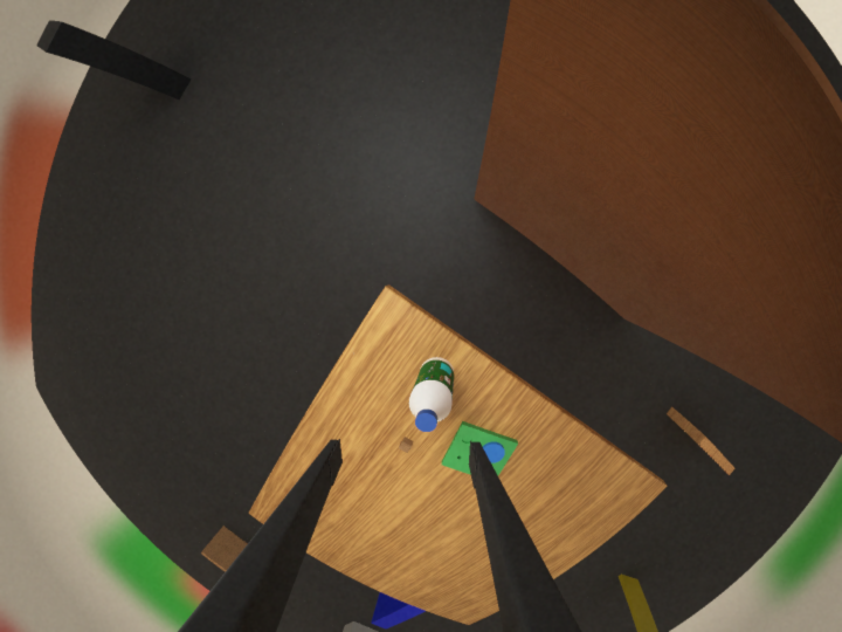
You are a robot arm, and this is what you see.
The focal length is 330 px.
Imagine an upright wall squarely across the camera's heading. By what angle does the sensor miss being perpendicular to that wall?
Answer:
approx. 13°
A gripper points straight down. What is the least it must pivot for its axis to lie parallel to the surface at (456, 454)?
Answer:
approx. 89°
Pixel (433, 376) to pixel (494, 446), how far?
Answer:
approx. 22.3 cm
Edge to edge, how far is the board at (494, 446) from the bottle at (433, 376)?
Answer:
approx. 8.0 cm
